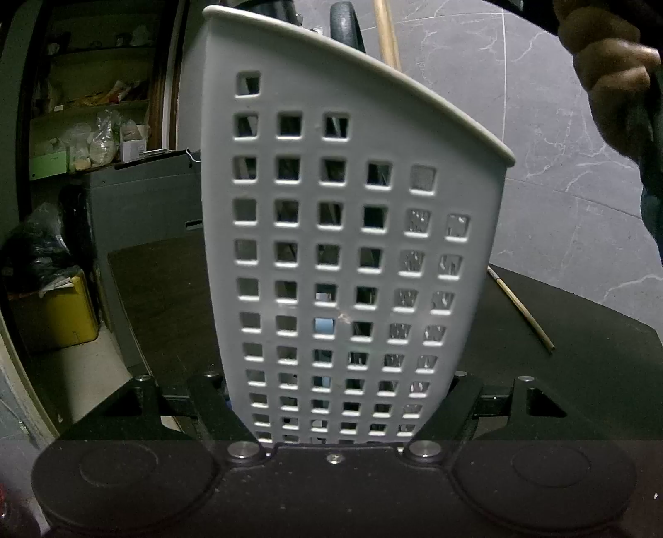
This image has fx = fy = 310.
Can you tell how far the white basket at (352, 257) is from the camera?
That's 7 cm.
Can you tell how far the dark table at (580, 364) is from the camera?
That's 21 cm.
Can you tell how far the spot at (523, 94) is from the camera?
That's 33 cm.
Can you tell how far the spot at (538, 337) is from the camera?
That's 25 cm.
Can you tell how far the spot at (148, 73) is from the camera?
That's 129 cm.
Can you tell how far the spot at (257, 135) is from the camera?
That's 6 cm.
